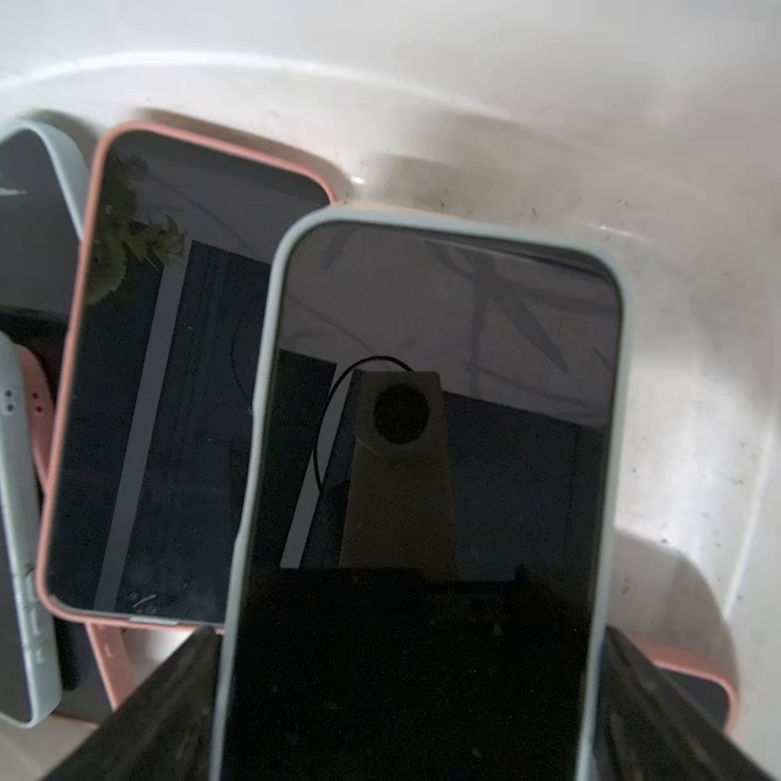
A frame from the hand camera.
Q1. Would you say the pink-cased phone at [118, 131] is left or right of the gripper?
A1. left

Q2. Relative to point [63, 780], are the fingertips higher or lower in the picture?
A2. higher

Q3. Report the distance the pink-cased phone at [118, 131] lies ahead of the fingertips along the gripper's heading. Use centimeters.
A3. 8.7

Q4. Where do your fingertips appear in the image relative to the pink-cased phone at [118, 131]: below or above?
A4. below

